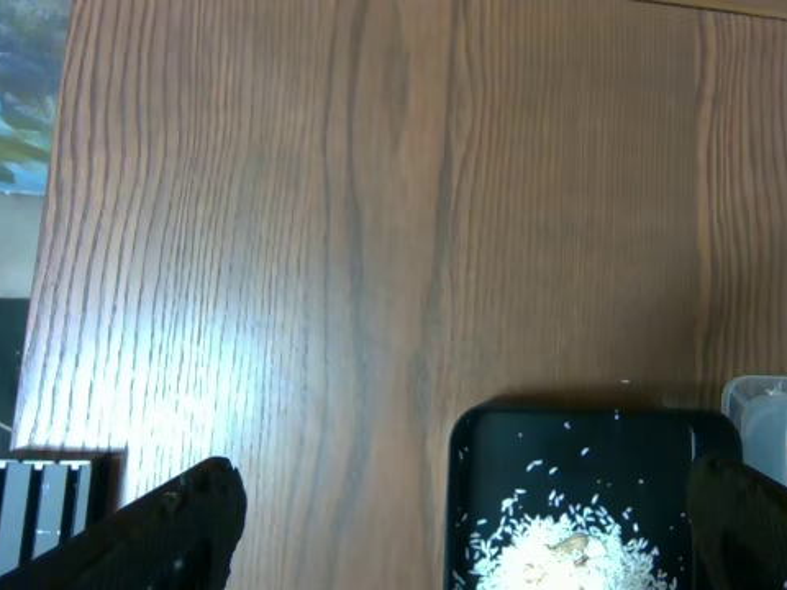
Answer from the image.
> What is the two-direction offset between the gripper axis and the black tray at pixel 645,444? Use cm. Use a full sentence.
Aligning the claw with the black tray at pixel 645,444 in the end effector's frame takes 12.9 centimeters right and 18.4 centimeters down.
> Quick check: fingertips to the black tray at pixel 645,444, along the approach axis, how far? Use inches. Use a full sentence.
The gripper's remaining advance to be level with the black tray at pixel 645,444 is 8.5 inches.
